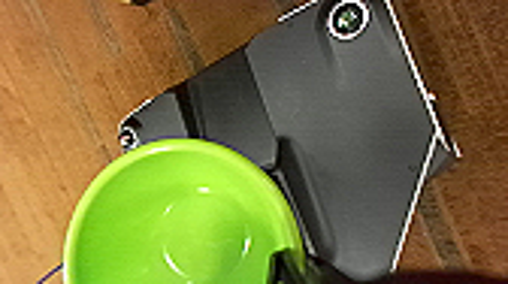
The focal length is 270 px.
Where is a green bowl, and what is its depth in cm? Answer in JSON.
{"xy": [179, 222], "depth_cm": 16.5}
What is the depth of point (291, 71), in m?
0.449
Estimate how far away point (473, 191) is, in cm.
60.6
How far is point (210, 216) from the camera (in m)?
0.164
